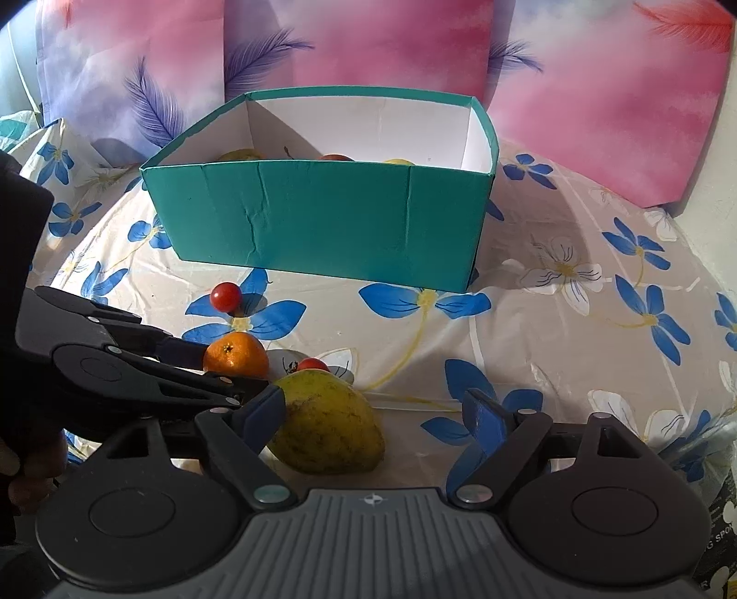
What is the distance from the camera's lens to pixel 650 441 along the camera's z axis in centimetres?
18.3

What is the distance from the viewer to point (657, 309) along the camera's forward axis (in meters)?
0.263

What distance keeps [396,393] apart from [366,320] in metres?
0.064

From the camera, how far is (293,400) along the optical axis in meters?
0.154

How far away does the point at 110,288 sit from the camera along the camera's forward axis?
0.935 feet

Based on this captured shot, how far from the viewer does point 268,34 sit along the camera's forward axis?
0.374 metres

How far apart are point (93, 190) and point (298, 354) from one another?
0.520 metres

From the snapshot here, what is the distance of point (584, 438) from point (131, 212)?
52.0 centimetres

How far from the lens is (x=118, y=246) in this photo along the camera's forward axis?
32.9 centimetres

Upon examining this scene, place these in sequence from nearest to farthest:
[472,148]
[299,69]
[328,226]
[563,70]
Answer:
[328,226], [472,148], [563,70], [299,69]

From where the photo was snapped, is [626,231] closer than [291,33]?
Yes

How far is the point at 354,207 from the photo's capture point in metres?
0.226

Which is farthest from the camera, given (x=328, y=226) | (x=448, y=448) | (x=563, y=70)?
(x=563, y=70)

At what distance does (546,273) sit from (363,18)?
431 mm

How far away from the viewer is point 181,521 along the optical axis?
0.144 feet

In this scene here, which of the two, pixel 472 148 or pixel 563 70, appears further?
pixel 563 70

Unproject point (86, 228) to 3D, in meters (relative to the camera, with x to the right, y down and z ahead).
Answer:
(-0.421, -0.123, 0.365)

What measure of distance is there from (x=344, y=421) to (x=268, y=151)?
0.391m

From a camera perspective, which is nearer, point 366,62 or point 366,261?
point 366,261

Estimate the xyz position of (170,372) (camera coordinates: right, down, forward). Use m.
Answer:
(-0.089, 0.027, 0.131)

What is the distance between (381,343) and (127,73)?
578 mm

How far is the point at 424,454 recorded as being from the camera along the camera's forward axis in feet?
0.637

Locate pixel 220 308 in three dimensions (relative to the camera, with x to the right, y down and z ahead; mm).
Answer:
(-122, -2, 257)
